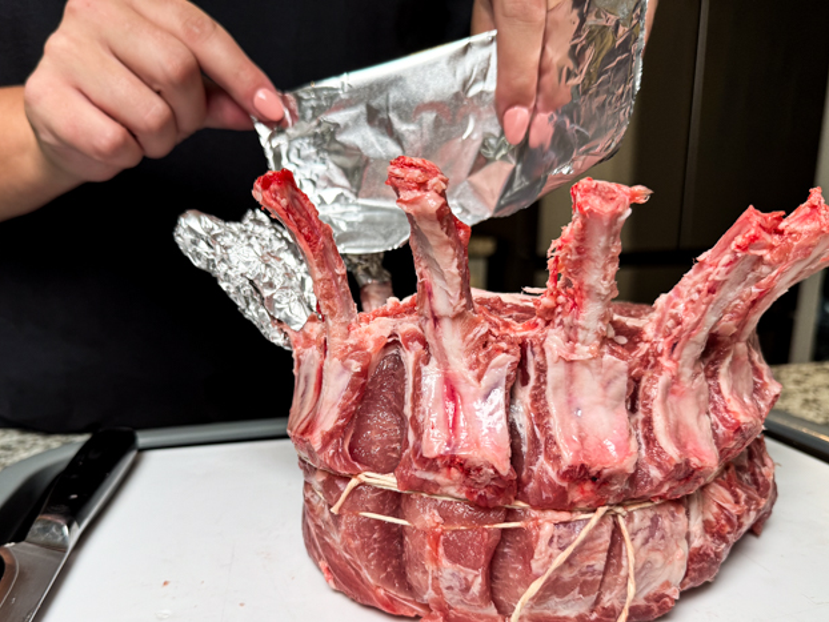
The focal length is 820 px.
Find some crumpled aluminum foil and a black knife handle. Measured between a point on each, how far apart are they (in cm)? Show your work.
Crumpled aluminum foil: pixel (252, 268), depth: about 47.4 cm
Black knife handle: pixel (91, 474), depth: about 48.5 cm
Gap in the image plane: about 15.6 cm
Depth gap = 48.5 - 47.4 = 1.1 cm
Straight-line distance = sqrt(gap in the image plane^2 + depth gap^2) = sqrt(15.6^2 + 1.1^2) = 15.6 cm
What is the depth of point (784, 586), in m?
0.40
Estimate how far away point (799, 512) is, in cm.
45.1
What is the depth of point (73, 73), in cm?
45.9
